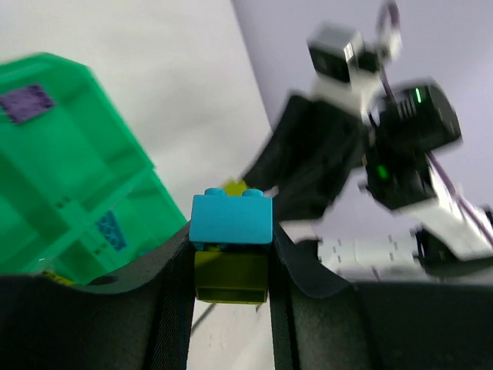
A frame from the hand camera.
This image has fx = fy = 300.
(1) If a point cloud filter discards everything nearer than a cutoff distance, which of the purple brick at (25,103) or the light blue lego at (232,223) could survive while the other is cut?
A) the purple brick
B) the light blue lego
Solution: A
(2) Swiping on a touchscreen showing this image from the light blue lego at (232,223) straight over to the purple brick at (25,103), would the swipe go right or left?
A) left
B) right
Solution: A
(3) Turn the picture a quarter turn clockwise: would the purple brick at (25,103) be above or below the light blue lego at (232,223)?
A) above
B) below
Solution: A
